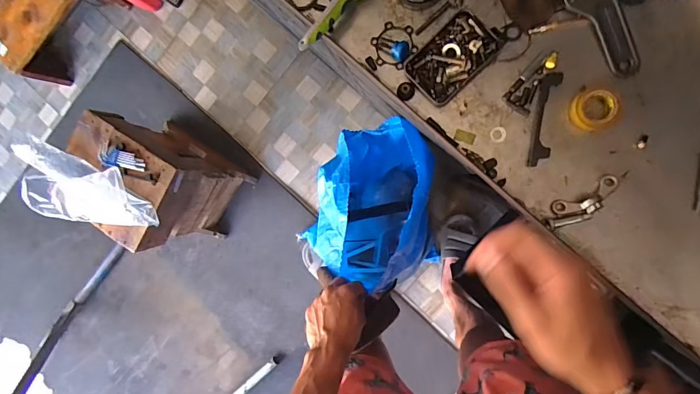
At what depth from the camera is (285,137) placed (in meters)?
1.38

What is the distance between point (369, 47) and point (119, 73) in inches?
55.64

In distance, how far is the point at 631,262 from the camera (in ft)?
1.29

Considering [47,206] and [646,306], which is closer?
[646,306]

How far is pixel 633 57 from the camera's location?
37.8 cm

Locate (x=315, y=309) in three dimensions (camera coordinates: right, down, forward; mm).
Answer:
(-51, 169, 589)

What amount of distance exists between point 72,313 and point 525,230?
70.04 inches

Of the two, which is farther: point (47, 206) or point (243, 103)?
point (243, 103)

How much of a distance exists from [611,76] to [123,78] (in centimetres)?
159.6

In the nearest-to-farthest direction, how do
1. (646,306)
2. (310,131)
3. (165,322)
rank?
(646,306)
(310,131)
(165,322)

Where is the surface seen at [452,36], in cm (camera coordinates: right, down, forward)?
(10.5, -16.5, 40.2)

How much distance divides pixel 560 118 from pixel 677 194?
0.13 meters

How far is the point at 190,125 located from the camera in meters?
1.46

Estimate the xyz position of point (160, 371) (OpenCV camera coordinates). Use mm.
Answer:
(-747, 686, 1551)

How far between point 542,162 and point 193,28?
4.519 ft

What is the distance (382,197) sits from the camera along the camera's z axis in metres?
1.03

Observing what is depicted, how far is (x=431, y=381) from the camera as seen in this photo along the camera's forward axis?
1.29 metres

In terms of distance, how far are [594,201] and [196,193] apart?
1036 mm

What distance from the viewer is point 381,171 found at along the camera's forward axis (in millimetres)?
926

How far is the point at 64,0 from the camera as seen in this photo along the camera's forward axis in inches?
49.70

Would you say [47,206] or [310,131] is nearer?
[47,206]

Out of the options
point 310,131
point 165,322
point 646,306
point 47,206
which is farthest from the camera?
point 165,322

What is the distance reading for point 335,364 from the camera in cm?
50.9
